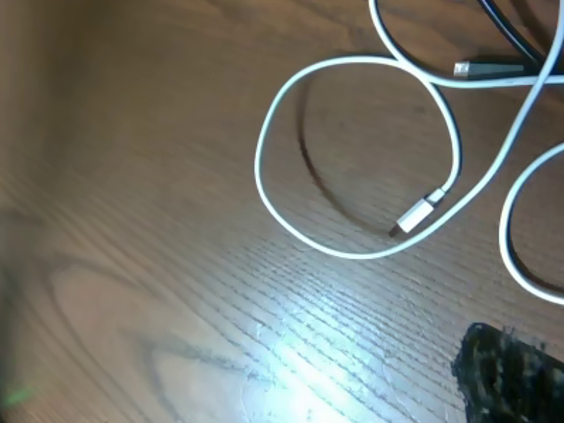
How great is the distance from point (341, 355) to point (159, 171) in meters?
0.16

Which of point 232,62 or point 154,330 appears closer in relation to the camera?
point 232,62

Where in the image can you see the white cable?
(361, 156)

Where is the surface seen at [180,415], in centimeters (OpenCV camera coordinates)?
(-6.6, 13.2, 29.1)

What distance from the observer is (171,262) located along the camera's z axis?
291mm

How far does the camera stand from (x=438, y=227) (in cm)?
22.8

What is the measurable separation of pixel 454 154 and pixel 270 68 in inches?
4.21

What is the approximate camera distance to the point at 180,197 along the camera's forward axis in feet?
0.94

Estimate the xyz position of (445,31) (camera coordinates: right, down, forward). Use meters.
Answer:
(0.075, -0.083, 0.225)

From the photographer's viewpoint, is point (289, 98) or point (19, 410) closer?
point (289, 98)

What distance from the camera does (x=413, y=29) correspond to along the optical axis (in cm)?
23.0

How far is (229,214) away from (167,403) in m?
0.14

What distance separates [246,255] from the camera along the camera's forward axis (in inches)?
10.59

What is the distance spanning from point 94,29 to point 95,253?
16.2cm

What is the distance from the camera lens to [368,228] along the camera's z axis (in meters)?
0.24

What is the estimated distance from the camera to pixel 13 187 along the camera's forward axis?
354 mm

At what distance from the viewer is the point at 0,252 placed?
14.31 inches

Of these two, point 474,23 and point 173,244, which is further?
point 173,244
